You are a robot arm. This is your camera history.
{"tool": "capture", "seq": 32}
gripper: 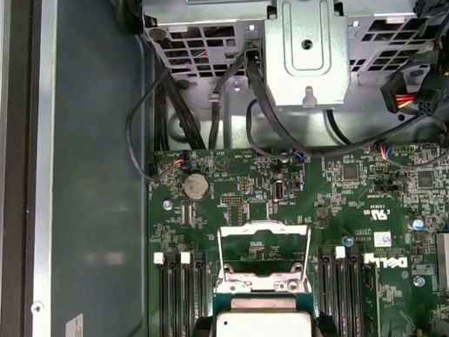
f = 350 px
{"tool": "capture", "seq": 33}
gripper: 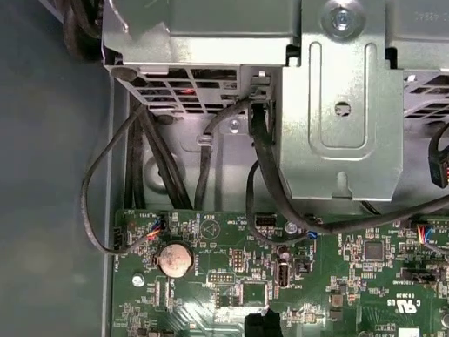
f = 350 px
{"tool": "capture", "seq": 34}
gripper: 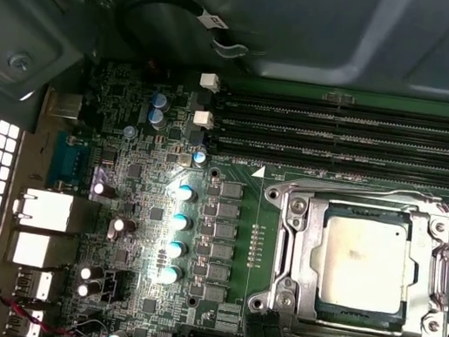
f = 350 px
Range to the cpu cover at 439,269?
15.8 cm.

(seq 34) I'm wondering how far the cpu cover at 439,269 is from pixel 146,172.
15.4 cm.

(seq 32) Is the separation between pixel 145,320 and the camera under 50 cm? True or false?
True.

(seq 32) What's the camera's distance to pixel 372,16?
20.3 cm.

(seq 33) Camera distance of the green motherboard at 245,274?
21.1 cm.

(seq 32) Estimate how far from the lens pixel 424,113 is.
19.1 cm.

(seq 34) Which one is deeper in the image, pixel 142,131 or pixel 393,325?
Pixel 142,131.

